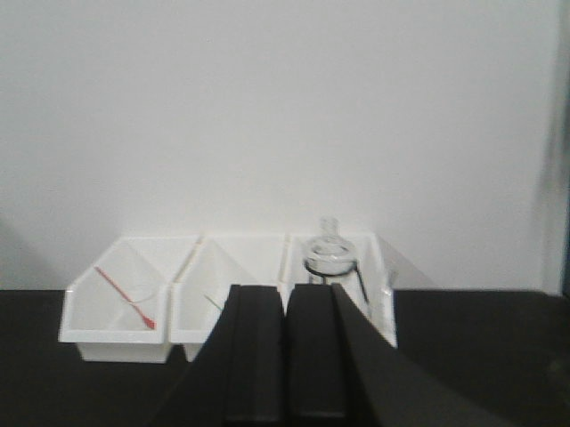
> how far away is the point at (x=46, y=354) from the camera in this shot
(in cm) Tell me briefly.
The point at (x=46, y=354) lies at roughly 68.5 cm from the camera.
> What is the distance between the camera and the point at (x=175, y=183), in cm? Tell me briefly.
The estimated depth of the point at (x=175, y=183) from the camera is 77.3 cm.
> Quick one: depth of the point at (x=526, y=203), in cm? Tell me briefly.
The camera sees the point at (x=526, y=203) at a depth of 72.6 cm.
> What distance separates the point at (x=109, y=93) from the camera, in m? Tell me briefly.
From where the picture was taken, the point at (x=109, y=93) is about 0.728 m away.
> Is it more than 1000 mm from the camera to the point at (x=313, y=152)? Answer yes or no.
no
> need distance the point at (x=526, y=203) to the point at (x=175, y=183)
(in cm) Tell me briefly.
Between the point at (x=526, y=203) and the point at (x=175, y=183), the distance is 59.1 cm.
